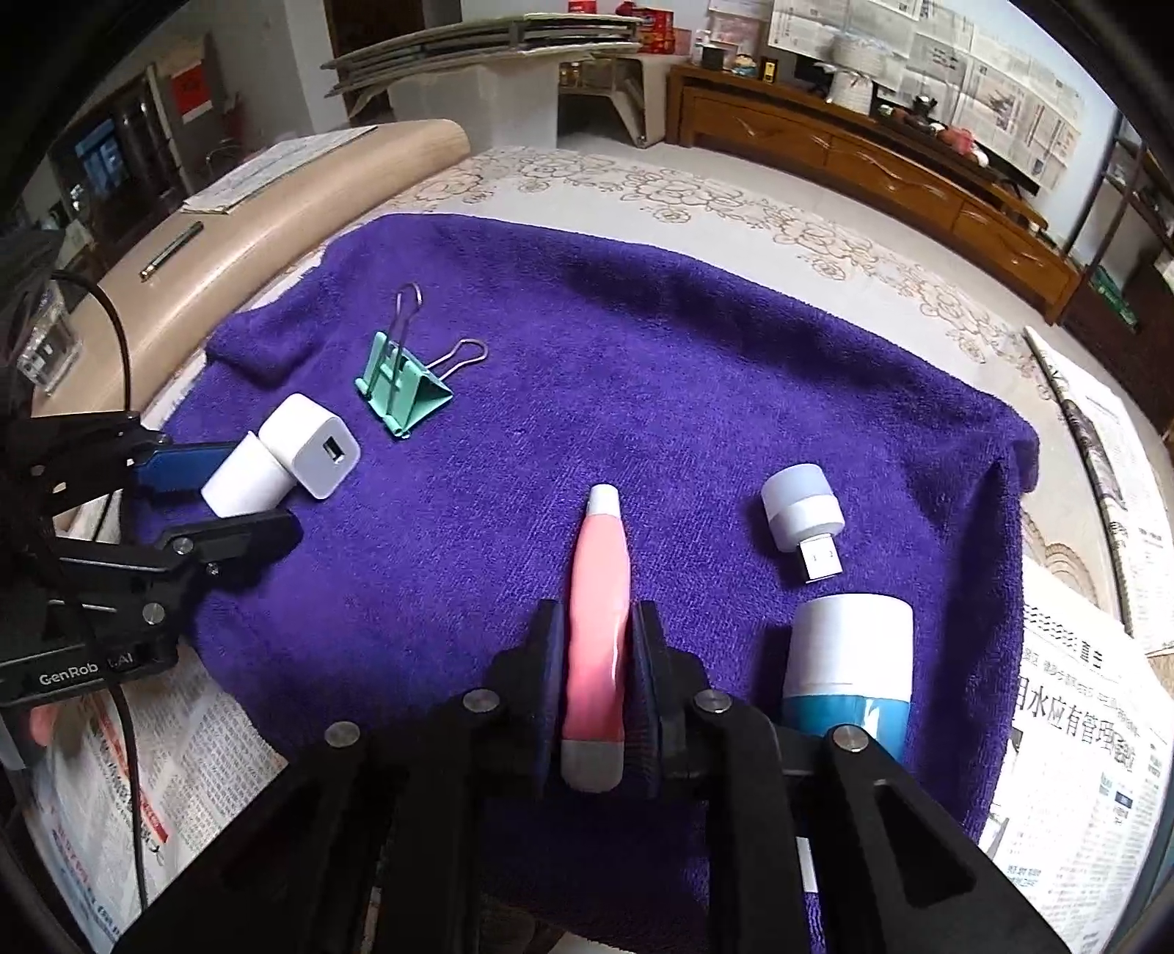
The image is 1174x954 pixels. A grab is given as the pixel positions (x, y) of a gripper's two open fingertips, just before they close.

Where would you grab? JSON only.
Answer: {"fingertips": [[741, 565], [845, 506]]}

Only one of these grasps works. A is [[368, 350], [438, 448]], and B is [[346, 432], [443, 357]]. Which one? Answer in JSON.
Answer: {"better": "A", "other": "blocked"}

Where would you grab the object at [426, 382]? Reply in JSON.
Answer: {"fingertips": [[358, 348], [467, 442]]}

